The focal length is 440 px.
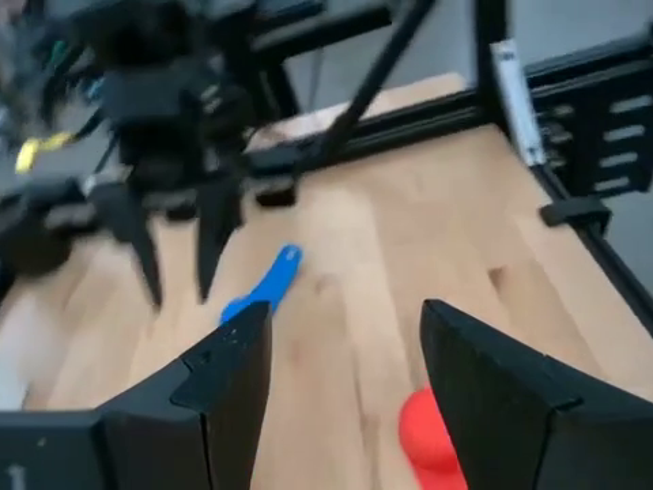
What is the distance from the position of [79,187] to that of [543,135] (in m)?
0.590

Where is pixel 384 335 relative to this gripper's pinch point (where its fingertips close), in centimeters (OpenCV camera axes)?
(4.7, 6.3, 29.5)

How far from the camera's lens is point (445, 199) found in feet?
1.700

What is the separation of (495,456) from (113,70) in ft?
1.022

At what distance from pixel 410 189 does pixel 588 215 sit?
0.192 m

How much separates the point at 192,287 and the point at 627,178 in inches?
25.14

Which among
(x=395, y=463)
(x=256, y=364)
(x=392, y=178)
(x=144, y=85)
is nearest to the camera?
(x=256, y=364)

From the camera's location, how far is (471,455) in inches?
3.20

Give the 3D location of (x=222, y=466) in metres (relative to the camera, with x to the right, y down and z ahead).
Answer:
(-0.016, 0.034, 0.066)

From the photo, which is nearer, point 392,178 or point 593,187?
point 392,178

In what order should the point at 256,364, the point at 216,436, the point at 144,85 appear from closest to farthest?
the point at 216,436, the point at 256,364, the point at 144,85

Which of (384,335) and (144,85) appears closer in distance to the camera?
(144,85)

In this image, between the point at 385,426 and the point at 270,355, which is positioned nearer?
the point at 270,355

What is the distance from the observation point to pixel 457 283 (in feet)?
1.400

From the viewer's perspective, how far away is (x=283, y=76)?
1015mm

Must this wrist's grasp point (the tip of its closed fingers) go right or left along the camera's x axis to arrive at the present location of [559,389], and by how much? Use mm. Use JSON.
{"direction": "right", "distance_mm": 28}

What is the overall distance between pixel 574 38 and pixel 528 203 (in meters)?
2.599

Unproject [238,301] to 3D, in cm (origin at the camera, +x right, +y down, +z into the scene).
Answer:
(-9.2, 5.9, 45.7)

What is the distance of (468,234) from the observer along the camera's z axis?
46.9 centimetres

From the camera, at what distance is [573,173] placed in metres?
0.657

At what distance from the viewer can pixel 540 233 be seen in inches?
17.44

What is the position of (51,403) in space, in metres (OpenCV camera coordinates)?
(-0.291, 0.168, 0.448)

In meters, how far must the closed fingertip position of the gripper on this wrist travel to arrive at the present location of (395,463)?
0.259

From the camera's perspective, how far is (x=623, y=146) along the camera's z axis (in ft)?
2.056

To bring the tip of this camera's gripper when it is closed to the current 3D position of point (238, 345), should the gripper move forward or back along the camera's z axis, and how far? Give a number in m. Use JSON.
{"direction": "back", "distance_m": 0.031}

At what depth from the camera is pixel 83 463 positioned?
0.035 m

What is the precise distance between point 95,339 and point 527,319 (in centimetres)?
45.9
